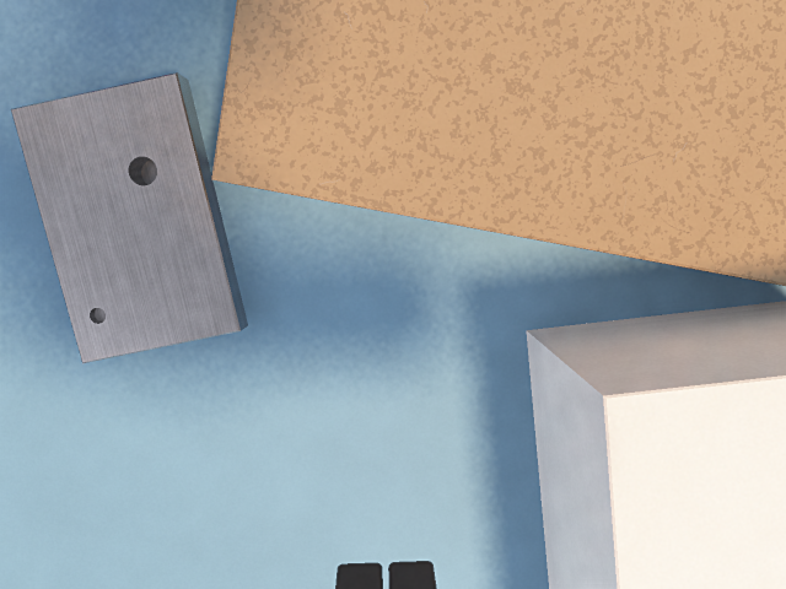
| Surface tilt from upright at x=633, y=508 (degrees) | 90 degrees |
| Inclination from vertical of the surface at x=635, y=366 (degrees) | 0 degrees |
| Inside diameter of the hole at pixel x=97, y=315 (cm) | 0.5cm |
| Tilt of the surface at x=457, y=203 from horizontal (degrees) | 0 degrees |
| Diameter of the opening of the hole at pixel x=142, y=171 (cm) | 0.9cm |
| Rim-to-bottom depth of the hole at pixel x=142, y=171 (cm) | 1.0cm |
